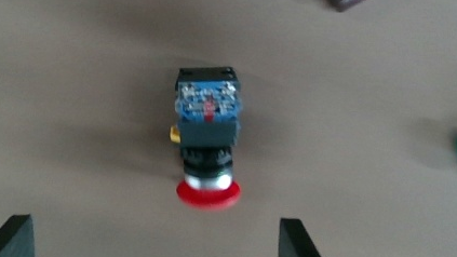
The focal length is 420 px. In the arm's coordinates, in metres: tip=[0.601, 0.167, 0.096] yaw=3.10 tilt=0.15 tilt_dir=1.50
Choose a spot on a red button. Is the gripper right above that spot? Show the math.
Red button: pixel (206, 138)
Going straight down, the gripper lands at: (169, 128)
Gap right in the image ≈ 0.022 m
Gap up in the image ≈ 0.006 m (as if seen from straight overhead; perspective puts the point's pixel below the landing spot)
Image right, in the arm's axes = (cos(yaw), sin(yaw)) = (cos(3.10), sin(3.10)) = (-0.999, 0.042)
Image up, in the arm's axes = (-sin(yaw), cos(yaw)) = (-0.042, -0.999)
Move = gap right * image right + gap up * image up = 0.022 * (-0.999, 0.042) + 0.006 * (-0.042, -0.999) = (-0.022, -0.005) m
New position = tip + move = (0.601, 0.167) + (-0.022, -0.005) = (0.579, 0.162) m
Length of the move = sqrt((-0.022)^2 + (-0.005)^2) = 0.023 m
Lined up (within 0.02 m)? 0.023 >= 0.02, so no
